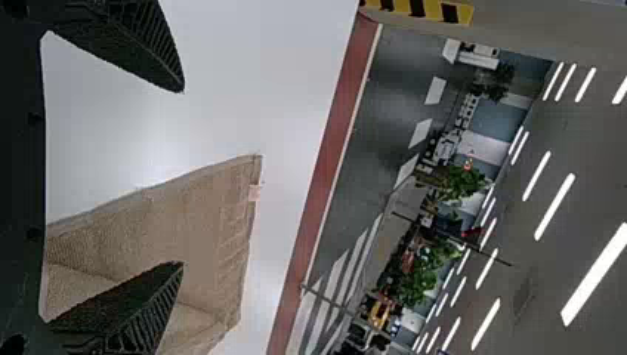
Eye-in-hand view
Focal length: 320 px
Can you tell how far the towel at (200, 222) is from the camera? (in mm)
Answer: 380 mm
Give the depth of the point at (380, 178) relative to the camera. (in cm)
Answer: 527 cm
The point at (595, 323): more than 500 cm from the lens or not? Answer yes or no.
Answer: No
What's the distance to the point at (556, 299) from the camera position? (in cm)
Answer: 396 cm
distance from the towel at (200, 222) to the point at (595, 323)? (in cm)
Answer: 408 cm
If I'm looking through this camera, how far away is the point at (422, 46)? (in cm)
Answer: 443 cm
